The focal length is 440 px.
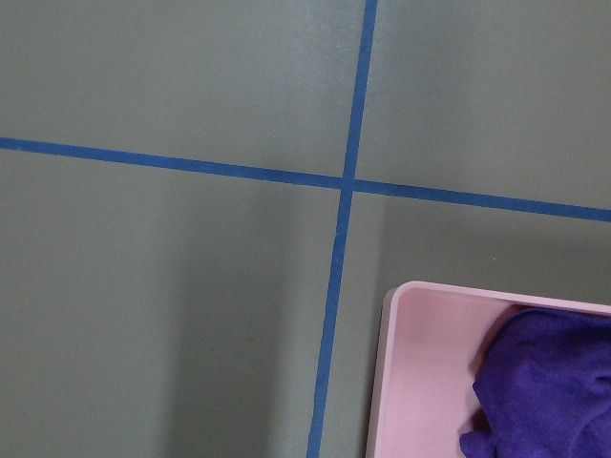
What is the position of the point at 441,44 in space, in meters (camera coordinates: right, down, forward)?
(0.116, -0.157, 0.378)

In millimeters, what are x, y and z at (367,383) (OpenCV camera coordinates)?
(49, 127, 359)

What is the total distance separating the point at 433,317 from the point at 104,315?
274 millimetres

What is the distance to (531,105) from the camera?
37.1cm

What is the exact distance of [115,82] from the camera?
390mm

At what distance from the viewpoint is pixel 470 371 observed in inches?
13.89

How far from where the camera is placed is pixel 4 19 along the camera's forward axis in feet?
1.312

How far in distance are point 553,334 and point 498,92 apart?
0.200m

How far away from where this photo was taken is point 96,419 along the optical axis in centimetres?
36.7

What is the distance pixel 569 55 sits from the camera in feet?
1.221

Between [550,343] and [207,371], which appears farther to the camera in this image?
[207,371]

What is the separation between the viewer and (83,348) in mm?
372

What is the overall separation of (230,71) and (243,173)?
3.60 inches

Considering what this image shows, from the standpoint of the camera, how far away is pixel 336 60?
15.02 inches

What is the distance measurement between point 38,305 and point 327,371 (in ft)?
0.828

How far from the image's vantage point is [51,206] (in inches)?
15.11

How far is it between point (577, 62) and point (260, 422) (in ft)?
1.315

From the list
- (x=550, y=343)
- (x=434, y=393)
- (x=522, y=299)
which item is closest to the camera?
(x=522, y=299)

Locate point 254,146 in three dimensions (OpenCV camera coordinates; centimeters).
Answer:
(-4.5, -7.0, 37.9)

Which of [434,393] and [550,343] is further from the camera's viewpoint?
[434,393]

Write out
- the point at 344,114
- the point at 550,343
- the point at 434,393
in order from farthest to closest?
the point at 344,114
the point at 434,393
the point at 550,343

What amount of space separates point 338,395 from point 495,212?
0.198 metres

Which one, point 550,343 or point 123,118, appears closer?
point 550,343
